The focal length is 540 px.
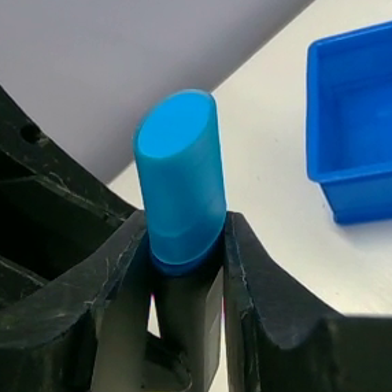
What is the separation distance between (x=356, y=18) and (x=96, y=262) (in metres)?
0.697

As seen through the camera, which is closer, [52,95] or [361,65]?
[361,65]

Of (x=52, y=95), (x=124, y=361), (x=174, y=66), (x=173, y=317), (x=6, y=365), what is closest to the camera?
(x=6, y=365)

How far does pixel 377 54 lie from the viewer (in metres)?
0.582

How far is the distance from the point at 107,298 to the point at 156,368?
6.5 cm

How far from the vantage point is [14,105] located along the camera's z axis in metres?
0.179

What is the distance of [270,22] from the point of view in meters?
0.812

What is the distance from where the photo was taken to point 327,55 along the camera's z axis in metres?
0.592

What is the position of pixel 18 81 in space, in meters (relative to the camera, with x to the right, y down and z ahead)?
(-0.213, -0.138, 0.640)

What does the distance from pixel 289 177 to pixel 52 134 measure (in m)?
0.312

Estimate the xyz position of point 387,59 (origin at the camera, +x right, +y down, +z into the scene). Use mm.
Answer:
(213, -152, 585)

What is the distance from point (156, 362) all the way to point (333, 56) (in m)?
0.515

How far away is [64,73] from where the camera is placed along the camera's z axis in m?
0.666

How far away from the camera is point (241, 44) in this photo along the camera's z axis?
0.801m

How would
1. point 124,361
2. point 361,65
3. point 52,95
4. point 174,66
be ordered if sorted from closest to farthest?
point 124,361, point 361,65, point 52,95, point 174,66

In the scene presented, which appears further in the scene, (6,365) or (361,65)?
(361,65)

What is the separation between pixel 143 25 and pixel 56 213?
57.4 centimetres

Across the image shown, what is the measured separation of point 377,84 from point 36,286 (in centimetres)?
54.9

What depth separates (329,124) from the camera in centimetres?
56.3

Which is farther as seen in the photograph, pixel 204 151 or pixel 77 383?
pixel 204 151

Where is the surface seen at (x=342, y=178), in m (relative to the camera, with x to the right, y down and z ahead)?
(0.128, -0.015, 0.471)

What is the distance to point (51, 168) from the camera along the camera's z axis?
173mm

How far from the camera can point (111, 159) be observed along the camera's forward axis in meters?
0.767
